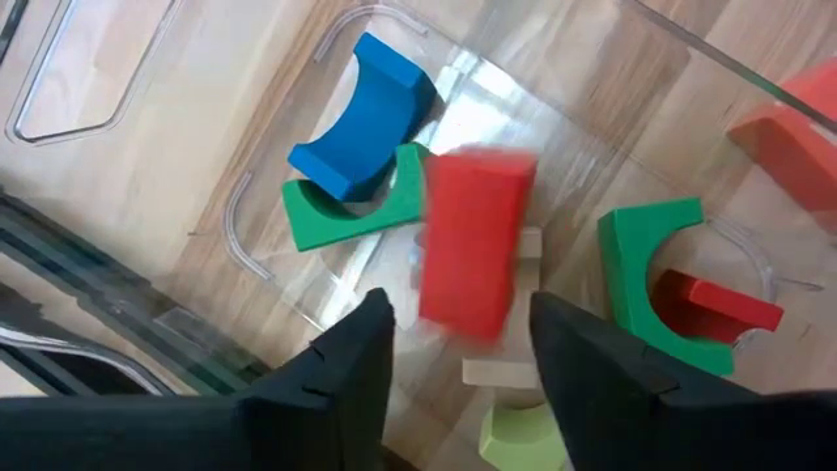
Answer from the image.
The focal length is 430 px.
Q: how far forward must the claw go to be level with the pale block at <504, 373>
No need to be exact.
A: 5 cm
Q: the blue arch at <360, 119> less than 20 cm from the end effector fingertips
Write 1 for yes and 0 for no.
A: 1
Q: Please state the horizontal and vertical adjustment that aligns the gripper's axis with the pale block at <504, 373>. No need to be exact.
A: right by 2 cm; down by 6 cm
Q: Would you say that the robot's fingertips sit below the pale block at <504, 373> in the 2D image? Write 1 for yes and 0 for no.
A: 0
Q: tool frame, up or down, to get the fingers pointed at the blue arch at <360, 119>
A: up
